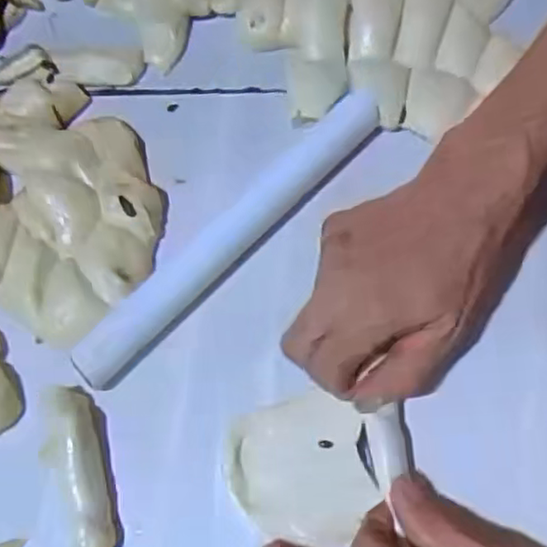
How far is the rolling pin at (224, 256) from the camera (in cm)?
38.0
